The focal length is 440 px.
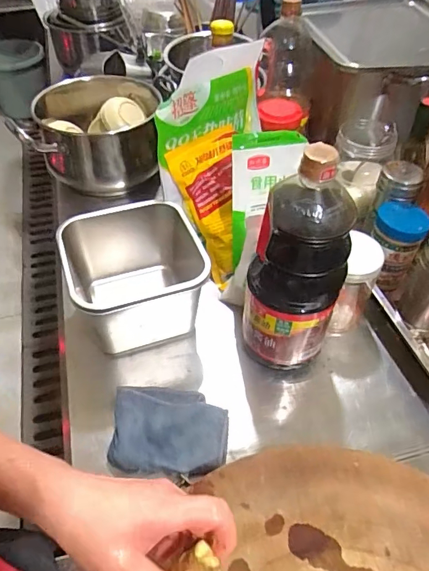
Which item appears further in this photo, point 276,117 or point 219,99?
point 276,117

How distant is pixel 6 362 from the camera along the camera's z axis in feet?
5.065

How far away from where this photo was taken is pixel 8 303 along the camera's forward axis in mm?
1680

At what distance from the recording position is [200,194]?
0.700m

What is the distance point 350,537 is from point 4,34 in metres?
2.213

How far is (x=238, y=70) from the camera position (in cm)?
65.7

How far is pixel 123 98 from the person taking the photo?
2.825 feet

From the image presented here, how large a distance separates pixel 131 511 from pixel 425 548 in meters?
0.268

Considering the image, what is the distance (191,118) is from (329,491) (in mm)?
514

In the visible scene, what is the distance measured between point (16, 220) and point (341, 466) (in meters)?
1.827

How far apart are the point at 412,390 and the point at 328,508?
23.6 cm

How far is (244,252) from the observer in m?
0.573

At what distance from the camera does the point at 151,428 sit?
530mm

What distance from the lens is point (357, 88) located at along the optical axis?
0.746 meters

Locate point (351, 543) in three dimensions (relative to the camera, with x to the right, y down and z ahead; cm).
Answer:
(12.2, 23.0, 39.5)

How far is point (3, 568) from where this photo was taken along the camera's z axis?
35.0cm

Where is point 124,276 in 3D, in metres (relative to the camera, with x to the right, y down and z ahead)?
(-0.145, -0.014, 0.711)

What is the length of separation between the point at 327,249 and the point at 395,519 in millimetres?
260

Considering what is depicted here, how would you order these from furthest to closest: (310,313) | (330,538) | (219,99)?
(219,99), (310,313), (330,538)

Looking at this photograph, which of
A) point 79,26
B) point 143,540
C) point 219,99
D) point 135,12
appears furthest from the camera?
point 135,12

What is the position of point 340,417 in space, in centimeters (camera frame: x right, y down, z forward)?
(15.9, 16.7, 55.9)

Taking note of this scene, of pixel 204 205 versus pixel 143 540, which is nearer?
pixel 143 540

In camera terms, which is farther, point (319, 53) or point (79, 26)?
point (79, 26)
